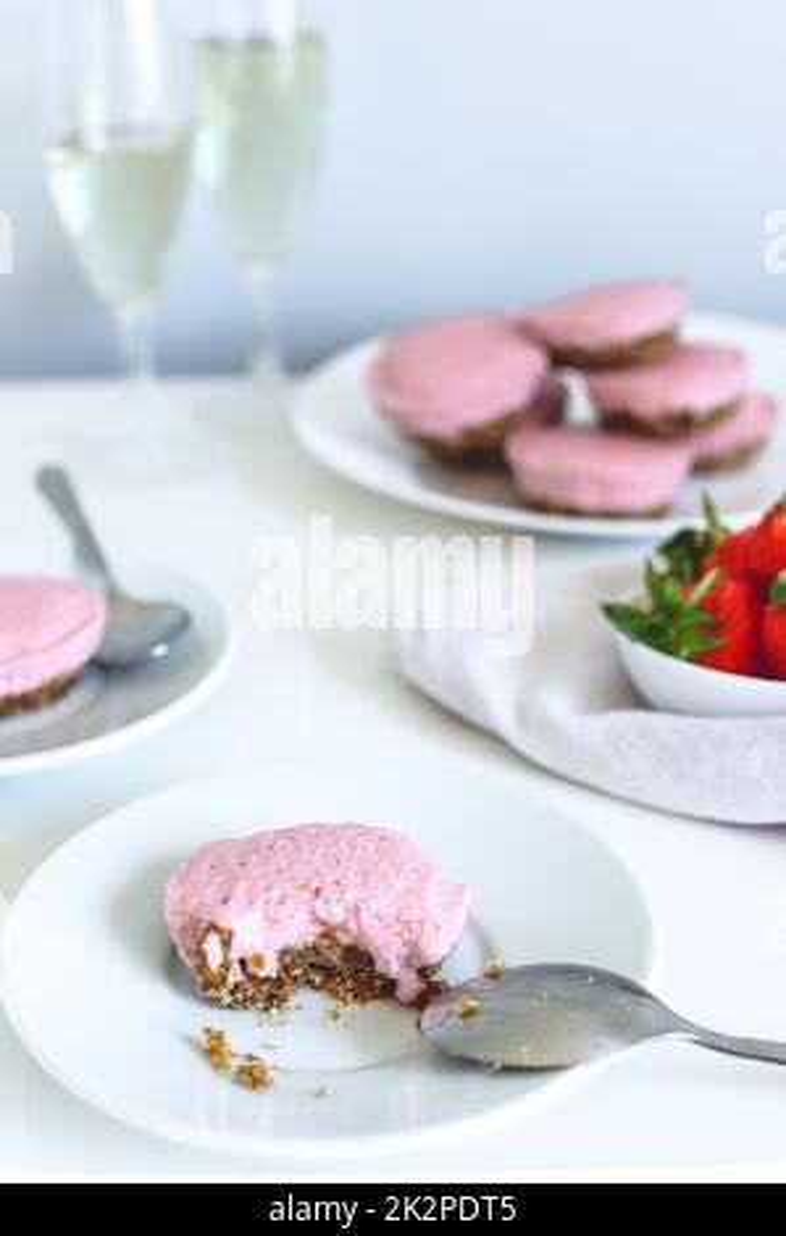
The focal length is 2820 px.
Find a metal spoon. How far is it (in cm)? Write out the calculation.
Position in the image: (124, 611)
Edge pixels: (43, 469), (156, 658)
Size in pixels = √((156 - 43)² + (658 - 469)²) = 220 px
True size ≈ 6.3 cm
Distance from the camera = focal length × true size / size in pixels = 2820 × 6.3 / 220 = 80.8 cm
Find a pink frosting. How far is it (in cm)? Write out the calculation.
Position in the image: (319, 898)
Edge pixels: (166, 887), (463, 908)
Size in pixels = √((463 - 166)² + (908 - 887)²) = 298 px
True size ≈ 6.9 cm
Distance from the camera = focal length × true size / size in pixels = 2820 × 6.9 / 298 = 65.3 cm
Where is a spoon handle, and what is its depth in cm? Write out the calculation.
Position in the image: (74, 522)
Edge pixels: (46, 469), (111, 587)
Size in pixels = √((111 - 46)² + (587 - 469)²) = 135 px
True size ≈ 4.2 cm
Distance from the camera = focal length × true size / size in pixels = 2820 × 4.2 / 135 = 87.7 cm
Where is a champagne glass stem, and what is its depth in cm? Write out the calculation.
Position in the image: (266, 324)
Edge pixels: (264, 264), (272, 385)
Size in pixels = √((272 - 264)² + (385 - 264)²) = 121 px
True size ≈ 4.6 cm
Distance from the camera = focal length × true size / size in pixels = 2820 × 4.6 / 121 = 107.2 cm
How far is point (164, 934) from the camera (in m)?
0.673
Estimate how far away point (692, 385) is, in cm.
91.2
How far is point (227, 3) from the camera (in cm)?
99.5
